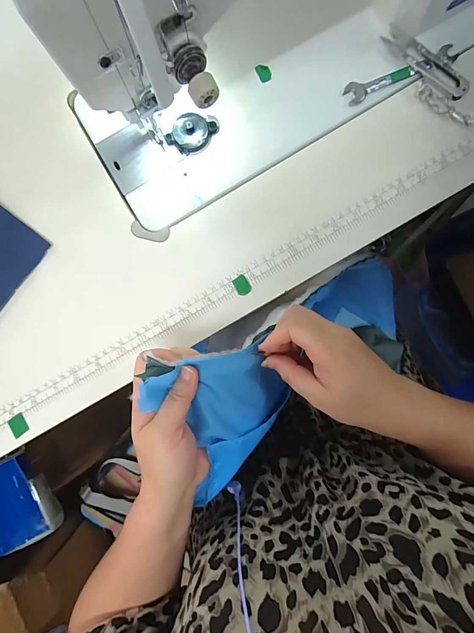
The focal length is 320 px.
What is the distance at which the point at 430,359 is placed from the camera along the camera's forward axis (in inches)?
28.53

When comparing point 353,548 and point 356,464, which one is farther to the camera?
point 356,464

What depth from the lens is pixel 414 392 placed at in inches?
9.88

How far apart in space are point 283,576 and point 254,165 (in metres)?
0.358

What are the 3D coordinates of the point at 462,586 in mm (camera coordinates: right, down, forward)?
(125, 149, 178)

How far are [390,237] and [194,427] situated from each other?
64.5 cm

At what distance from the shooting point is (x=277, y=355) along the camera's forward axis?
0.893 ft

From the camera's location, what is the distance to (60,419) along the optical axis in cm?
33.3

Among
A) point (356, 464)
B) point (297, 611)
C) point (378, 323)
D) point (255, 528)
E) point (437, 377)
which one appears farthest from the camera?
point (437, 377)

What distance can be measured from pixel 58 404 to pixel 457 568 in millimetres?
350

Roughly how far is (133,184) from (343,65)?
25.5cm

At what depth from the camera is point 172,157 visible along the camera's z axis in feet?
1.124

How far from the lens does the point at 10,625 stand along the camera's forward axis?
0.564 meters

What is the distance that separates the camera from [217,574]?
0.224m

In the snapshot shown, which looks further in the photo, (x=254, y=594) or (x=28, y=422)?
(x=28, y=422)

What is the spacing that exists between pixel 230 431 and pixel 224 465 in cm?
3.8

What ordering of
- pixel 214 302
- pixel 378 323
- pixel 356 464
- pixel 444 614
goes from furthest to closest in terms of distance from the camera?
pixel 378 323 → pixel 214 302 → pixel 356 464 → pixel 444 614

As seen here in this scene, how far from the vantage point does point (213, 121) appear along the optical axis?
33.6cm

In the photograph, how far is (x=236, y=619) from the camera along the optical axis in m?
0.195

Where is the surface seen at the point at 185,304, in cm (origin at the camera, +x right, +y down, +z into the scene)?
(-5.3, -1.3, 33.3)

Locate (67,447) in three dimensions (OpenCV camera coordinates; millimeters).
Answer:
(-335, 258, 636)

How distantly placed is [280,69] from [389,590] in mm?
458

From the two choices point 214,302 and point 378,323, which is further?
point 378,323
